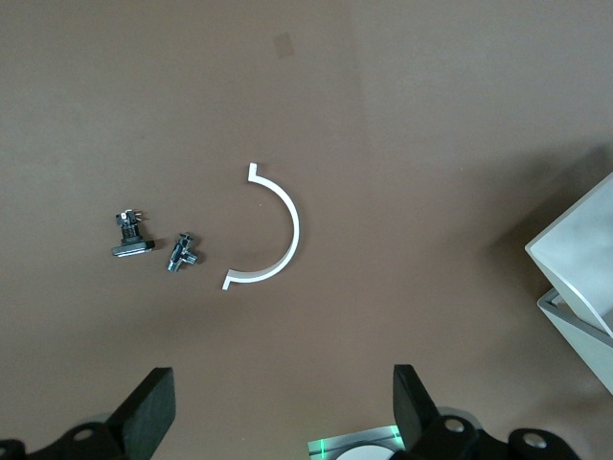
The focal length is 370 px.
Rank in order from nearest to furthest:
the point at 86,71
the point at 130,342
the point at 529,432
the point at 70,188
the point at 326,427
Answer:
the point at 529,432 → the point at 86,71 → the point at 70,188 → the point at 130,342 → the point at 326,427

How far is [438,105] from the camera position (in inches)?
21.11

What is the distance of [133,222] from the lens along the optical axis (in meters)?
0.541

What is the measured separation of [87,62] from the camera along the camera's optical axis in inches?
19.71

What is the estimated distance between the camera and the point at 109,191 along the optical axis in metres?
0.541

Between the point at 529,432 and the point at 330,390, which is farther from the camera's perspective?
the point at 330,390

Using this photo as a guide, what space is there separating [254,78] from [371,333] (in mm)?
431

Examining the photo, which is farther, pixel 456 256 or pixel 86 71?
pixel 456 256

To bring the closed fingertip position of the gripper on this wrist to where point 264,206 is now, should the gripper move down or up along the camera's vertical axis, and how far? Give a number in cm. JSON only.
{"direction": "up", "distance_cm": 10.4}

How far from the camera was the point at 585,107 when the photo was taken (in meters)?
0.547

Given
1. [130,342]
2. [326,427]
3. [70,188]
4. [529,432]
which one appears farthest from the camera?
[326,427]

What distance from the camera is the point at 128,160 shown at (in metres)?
0.532

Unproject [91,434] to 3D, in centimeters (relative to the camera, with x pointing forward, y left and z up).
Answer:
(10.3, 6.1, -5.6)

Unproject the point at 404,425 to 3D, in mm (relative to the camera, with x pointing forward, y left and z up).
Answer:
(132, -34, -68)

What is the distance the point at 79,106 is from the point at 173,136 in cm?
13.4

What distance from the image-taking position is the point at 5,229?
546mm

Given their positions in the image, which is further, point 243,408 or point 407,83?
point 243,408

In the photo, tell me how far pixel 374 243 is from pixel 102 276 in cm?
42.5

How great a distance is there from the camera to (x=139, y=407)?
11.9 centimetres

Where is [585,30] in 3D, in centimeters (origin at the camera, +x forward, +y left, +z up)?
(52.2, -39.0, 28.8)

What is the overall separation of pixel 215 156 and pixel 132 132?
119 millimetres

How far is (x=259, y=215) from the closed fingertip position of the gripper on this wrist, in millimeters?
411

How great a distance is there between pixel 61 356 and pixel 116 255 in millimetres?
207

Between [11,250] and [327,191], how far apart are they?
0.483m

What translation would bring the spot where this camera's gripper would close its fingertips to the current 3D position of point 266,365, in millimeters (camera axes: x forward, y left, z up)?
(452, 61, -156)

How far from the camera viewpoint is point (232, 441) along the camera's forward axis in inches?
25.43

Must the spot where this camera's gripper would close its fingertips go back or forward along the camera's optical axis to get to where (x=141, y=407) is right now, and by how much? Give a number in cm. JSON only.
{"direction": "back", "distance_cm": 4.4}
